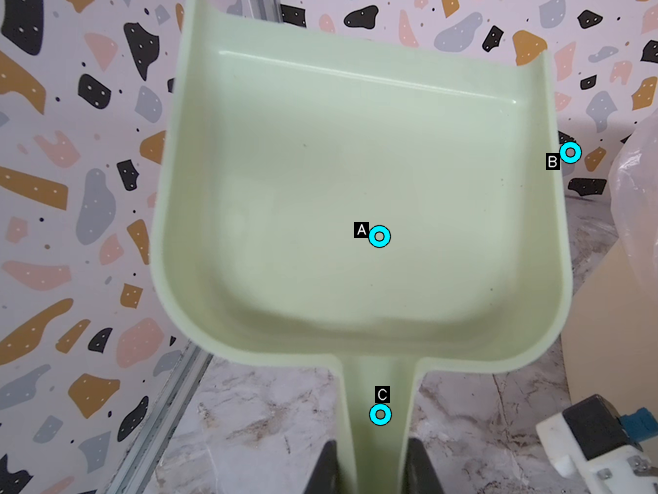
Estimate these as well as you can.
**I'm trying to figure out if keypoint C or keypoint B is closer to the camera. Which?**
keypoint C

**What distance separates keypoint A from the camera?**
roughly 12.4 cm

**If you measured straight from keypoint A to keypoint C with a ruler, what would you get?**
roughly 6.1 cm

